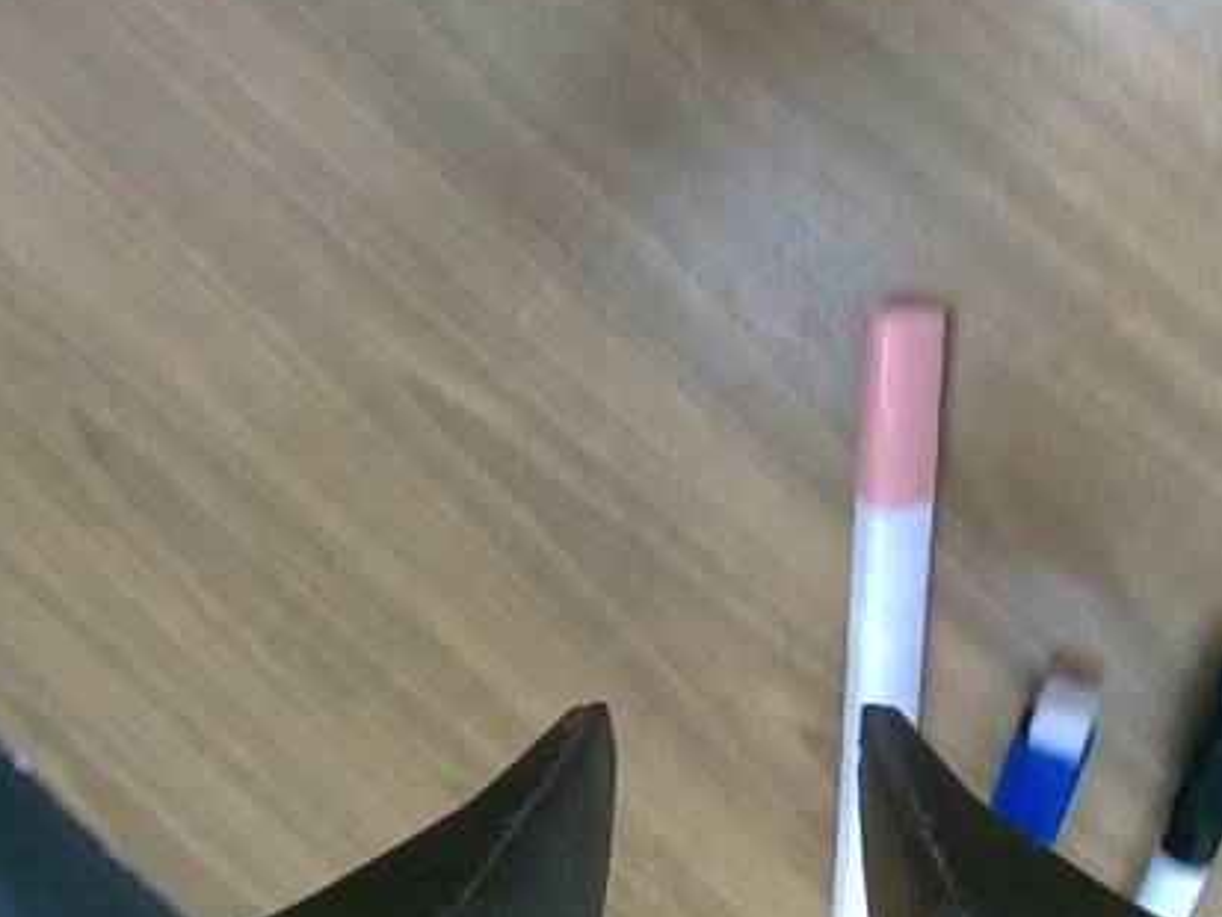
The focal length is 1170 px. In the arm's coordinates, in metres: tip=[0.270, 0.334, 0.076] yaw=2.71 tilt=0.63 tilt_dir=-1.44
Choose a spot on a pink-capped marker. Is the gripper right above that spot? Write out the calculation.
Pink-capped marker: at (895, 528)
Spot straight below the gripper: (852, 599)
Gap right in the picture ~ 0.008 m
Gap up in the picture ~ 0.015 m
Picture right, in the arm's axes = (cos(yaw), sin(yaw)) = (cos(2.71), sin(2.71)) = (-0.908, 0.418)
Picture up, in the arm's axes = (-sin(yaw), cos(yaw)) = (-0.418, -0.908)
Move = gap right * picture right + gap up * picture up = 0.008 * (-0.908, 0.418) + 0.015 * (-0.418, -0.908) = (-0.014, -0.010) m
Target = tip + move = (0.270, 0.334) + (-0.014, -0.010) = (0.256, 0.324) m
Distance to move = sqrt((-0.014)**2 + (-0.010)**2) = 0.017 m
Lined up (within 0.02 m)? 0.017 < 0.02, so yes
